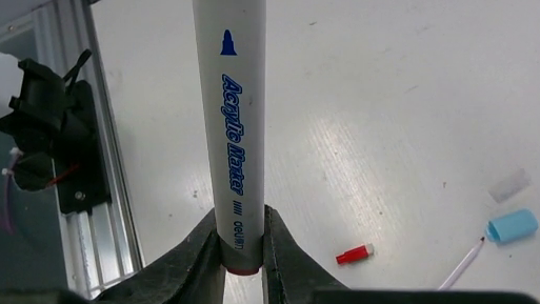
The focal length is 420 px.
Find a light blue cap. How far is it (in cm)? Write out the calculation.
Pixel: (518, 225)
Edges: (507, 214), (515, 239)
Apparent size = √((515 − 507)² + (239 − 214)²) = 26 px
Real size ≈ 2.5 cm
Depth = focal length × real size ÷ apparent size = 420 × 2.5 ÷ 26 = 40.4 cm
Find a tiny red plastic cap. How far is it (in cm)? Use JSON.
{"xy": [359, 252], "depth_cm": 43.9}
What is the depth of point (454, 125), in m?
0.475
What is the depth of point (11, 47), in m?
0.687
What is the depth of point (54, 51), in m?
0.659
